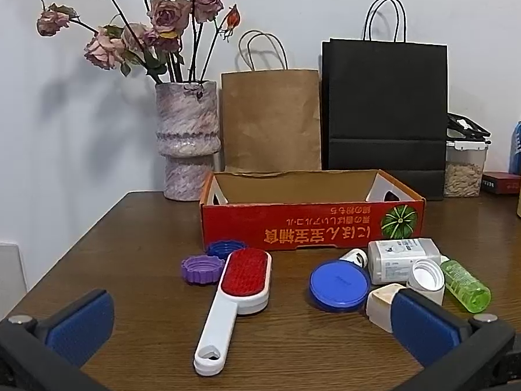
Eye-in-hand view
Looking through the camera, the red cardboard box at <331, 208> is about 599mm away.
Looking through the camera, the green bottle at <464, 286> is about 432mm away.
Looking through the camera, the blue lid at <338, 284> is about 453mm away.
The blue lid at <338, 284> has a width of 66mm.
